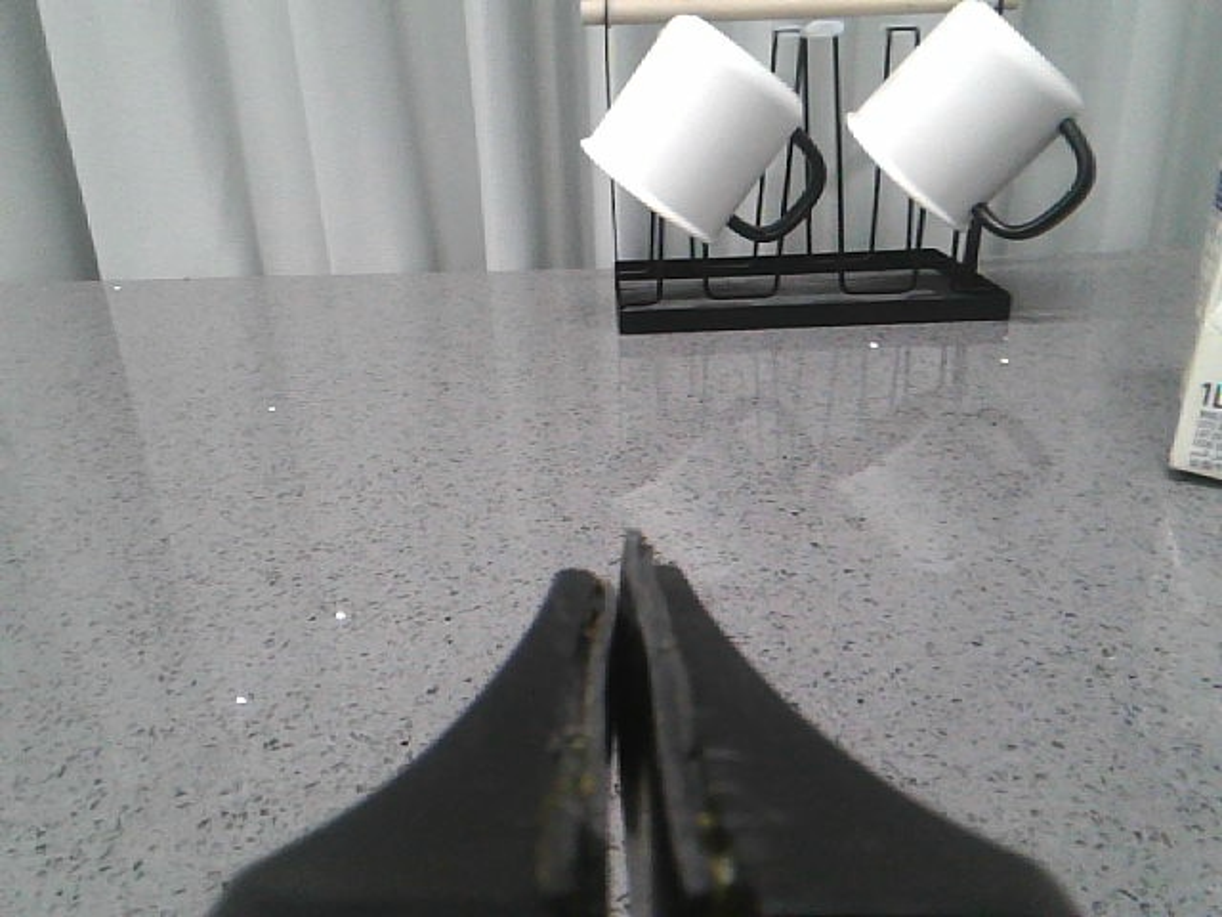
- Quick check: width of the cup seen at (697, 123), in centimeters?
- 8.6 centimetres
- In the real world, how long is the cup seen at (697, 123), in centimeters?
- 12.4 centimetres
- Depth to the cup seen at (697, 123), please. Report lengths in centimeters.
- 47.7 centimetres
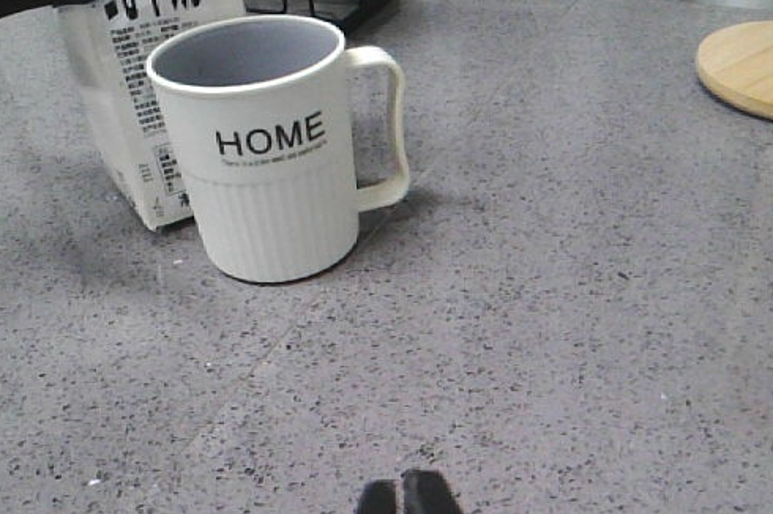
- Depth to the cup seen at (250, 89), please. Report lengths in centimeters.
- 28.0 centimetres
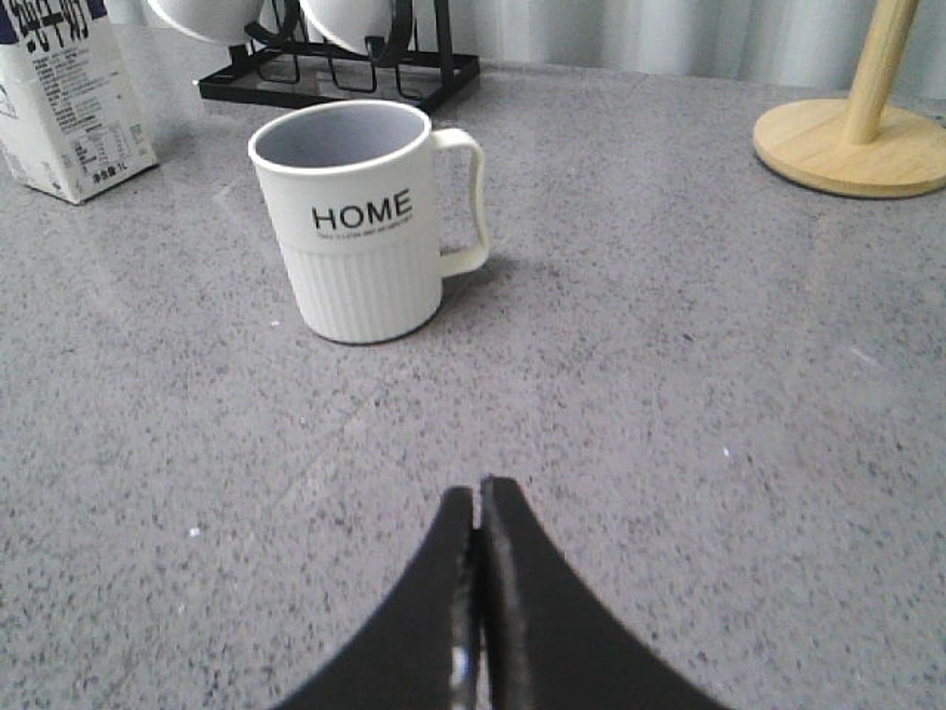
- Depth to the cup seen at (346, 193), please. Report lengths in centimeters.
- 29.1 centimetres
